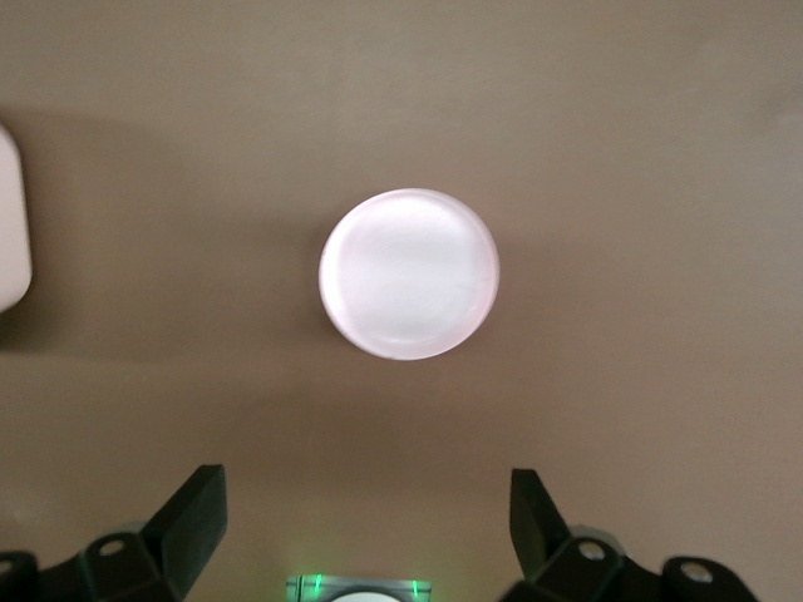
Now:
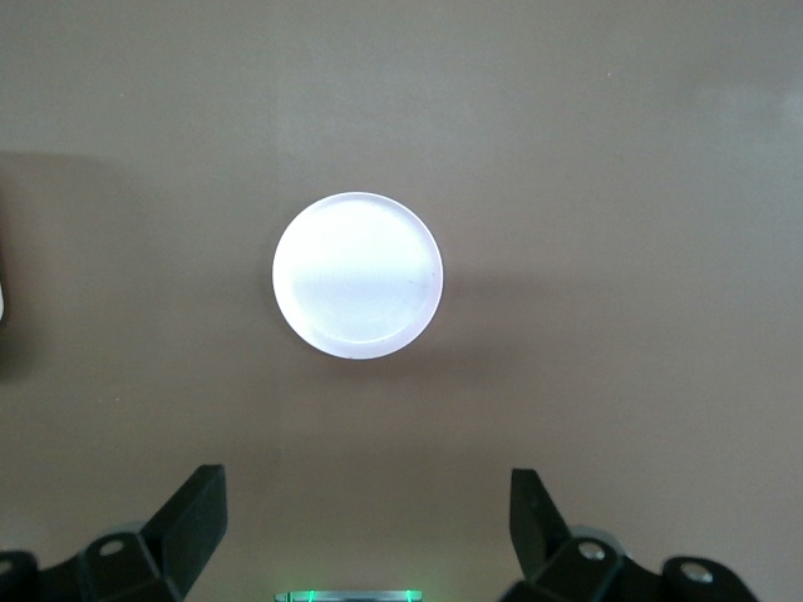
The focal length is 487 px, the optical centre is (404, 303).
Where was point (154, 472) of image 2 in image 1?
[176, 452]
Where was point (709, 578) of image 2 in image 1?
on the gripper
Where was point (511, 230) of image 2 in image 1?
[568, 241]
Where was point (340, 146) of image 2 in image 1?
[405, 138]
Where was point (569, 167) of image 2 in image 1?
[636, 183]
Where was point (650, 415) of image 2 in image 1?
[676, 434]
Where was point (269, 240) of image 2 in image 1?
[319, 228]
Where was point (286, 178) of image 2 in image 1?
[344, 166]
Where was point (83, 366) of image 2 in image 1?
[110, 342]
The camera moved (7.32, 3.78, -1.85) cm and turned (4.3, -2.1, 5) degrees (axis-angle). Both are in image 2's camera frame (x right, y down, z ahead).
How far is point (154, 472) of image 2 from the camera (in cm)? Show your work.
Match in image 1: (176, 452)
Lens distortion: small
Without the rotation = (176, 452) rotated by (-4.3, 2.1, -5) degrees = (207, 509)
Shift in x = 207 − 154 = 53 px
Pixels from centre = 207 − 404 = -197 px
Depth = (focal length × move right − pixels from centre × move ahead) / shift = (487 × 7.32 − (-197) × (-1.85)) / 53 = (3564.84 − 364.45) / 53 = 3200.39 / 53 = 60.4 cm
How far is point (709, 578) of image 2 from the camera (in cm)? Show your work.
Match in image 1: it moves with the camera, so can't triangulate
Depth by eye ≈ 9.2 cm
